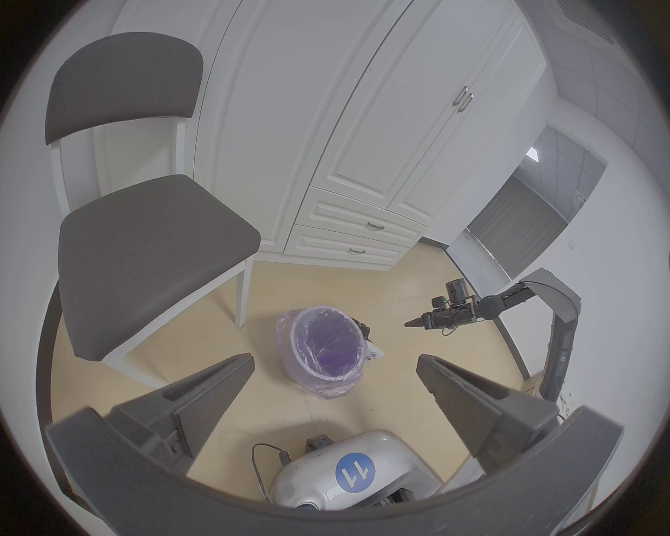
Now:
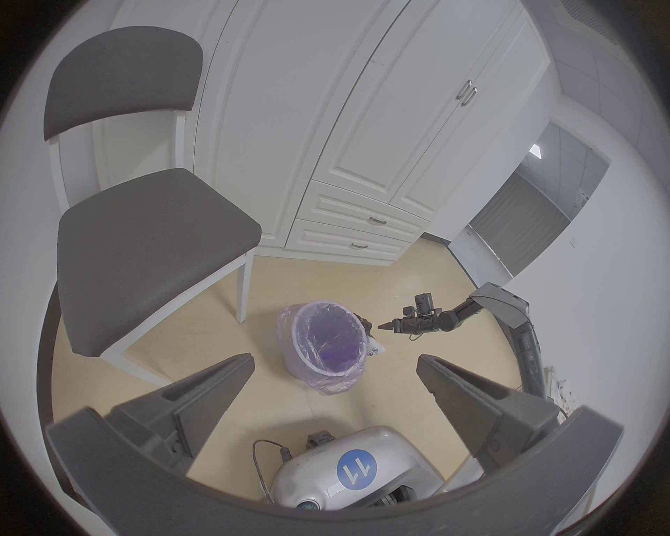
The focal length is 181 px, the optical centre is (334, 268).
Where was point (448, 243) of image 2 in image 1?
[446, 247]
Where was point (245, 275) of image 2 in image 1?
[244, 281]
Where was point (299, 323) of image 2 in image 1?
[298, 328]
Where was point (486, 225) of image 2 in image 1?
[484, 228]
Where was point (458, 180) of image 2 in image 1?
[455, 185]
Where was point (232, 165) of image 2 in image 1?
[231, 172]
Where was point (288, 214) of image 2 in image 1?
[286, 220]
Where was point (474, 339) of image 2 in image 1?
[472, 342]
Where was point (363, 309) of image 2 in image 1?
[361, 314]
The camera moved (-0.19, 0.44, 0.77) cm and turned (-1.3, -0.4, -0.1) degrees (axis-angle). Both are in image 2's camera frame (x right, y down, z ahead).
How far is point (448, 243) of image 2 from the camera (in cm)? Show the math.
In image 1: (446, 247)
Lens distortion: too large to triangulate
Depth by eye ≈ 240.2 cm
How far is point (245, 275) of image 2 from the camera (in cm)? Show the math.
In image 1: (244, 281)
Lens distortion: small
Corrected for the turn = (244, 281) rotated by (1.3, 0.4, 0.1) degrees = (246, 277)
Parallax in y = 277 - 275 = 2 px, too small to triangulate
Depth by eye ≈ 42.7 cm
